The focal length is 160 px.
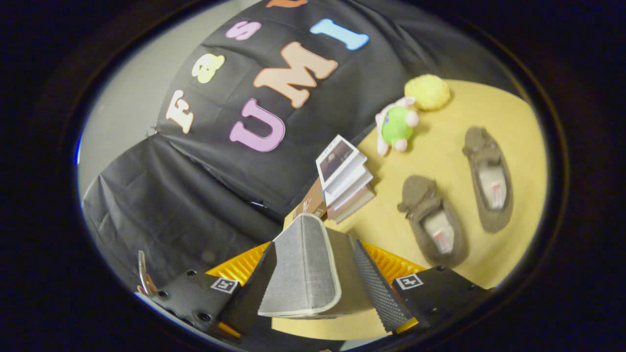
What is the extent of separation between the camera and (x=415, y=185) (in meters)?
0.28

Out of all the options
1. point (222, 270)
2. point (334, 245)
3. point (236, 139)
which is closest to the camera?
point (222, 270)

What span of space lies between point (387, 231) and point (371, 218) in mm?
78

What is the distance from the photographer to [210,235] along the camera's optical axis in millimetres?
704

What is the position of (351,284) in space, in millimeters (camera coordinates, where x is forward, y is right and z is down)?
(249, 67, 231)

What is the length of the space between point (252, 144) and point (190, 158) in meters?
0.54

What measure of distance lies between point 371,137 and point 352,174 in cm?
38.2

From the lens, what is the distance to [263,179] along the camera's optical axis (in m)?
1.07

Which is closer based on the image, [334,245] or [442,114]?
[334,245]

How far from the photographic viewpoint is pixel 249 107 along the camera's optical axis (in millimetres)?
801

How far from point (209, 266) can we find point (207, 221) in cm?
31.0

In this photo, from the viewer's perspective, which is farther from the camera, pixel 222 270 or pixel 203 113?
pixel 203 113

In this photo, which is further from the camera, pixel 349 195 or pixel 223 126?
pixel 223 126

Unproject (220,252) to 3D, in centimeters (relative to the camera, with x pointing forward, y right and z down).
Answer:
(68.2, -52.8, 43.6)

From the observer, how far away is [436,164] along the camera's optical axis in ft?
1.10

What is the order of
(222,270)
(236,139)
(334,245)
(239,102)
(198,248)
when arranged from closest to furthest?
(222,270) → (334,245) → (198,248) → (239,102) → (236,139)

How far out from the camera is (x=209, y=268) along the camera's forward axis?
553 millimetres

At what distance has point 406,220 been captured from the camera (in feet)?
1.05

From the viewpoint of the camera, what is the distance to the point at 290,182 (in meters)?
1.07

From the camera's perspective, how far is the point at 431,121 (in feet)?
1.40

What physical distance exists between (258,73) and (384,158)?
86.4cm

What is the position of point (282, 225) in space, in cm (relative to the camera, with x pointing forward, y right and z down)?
(110.1, -25.0, 35.8)

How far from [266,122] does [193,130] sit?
2.014 ft
